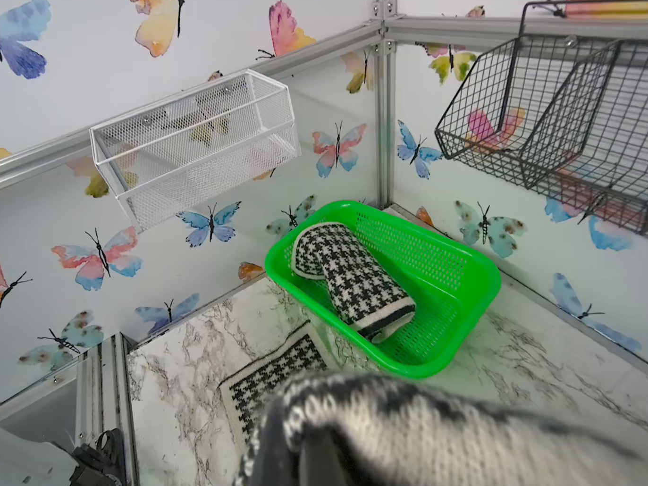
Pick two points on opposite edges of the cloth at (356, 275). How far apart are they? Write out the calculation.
Real span ~ 11.4 cm
Edges: (331, 299), (375, 259)
Span in pixels = sqrt((375 - 331)**2 + (299 - 259)**2) = 59 px
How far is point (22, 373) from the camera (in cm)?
62.7
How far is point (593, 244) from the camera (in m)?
0.485
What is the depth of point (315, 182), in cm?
77.3
